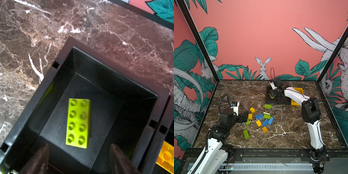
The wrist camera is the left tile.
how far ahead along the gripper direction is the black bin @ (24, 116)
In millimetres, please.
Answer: 19 mm
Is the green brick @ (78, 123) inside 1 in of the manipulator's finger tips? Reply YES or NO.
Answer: NO
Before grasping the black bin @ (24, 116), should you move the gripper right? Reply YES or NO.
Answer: NO
